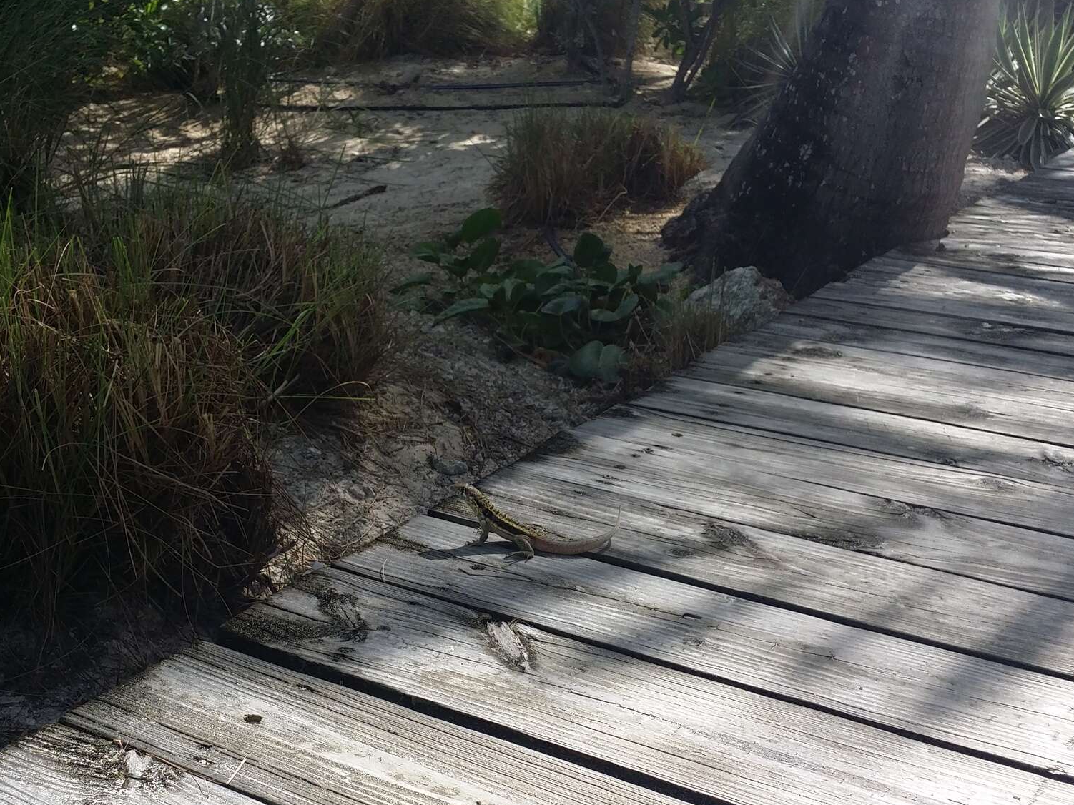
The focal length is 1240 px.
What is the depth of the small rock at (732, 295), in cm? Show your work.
Opposite edges: (687, 302), (790, 298)
Physical span ≈ 39.6 cm
Apparent span = sqrt((790 - 687)^2 + (302 - 298)^2) = 103 px
Depth = focal length * physical span / apparent span = 1240 * 39.6 / 103 = 476.7 cm
